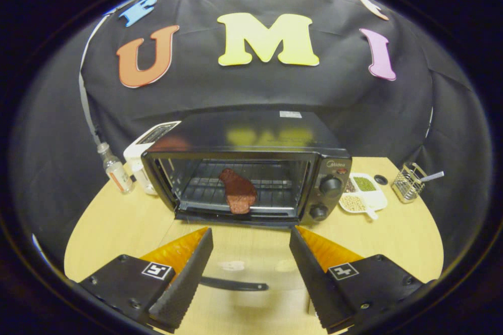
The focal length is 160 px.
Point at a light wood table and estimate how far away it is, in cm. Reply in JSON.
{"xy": [128, 230], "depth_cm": 28.2}
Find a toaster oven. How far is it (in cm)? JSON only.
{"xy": [250, 169], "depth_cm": 43.4}
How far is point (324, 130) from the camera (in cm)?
27.2
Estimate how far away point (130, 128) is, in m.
0.551
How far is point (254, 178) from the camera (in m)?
0.402
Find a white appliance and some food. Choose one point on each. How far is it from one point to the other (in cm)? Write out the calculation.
White appliance: at (134, 152), depth ≈ 31.3 cm
Food: at (238, 190), depth ≈ 31.8 cm
Offset across the image ≈ 27.4 cm
Depth offset = 31.8 - 31.3 = 0.5 cm
Total distance = sqrt(offset across the image^2 + depth offset^2) = sqrt(27.4^2 + 0.5^2) = 27.4 cm
